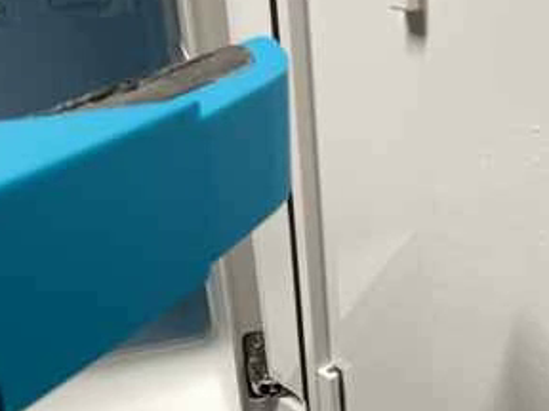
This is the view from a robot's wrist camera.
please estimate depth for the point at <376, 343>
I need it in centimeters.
28.9 centimeters
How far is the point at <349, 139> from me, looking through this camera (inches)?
10.5 inches
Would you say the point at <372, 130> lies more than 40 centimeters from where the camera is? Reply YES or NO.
NO
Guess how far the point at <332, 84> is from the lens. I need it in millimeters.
265 millimeters
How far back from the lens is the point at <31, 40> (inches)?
19.0 inches
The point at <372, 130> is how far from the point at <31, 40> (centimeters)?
29.1 centimeters
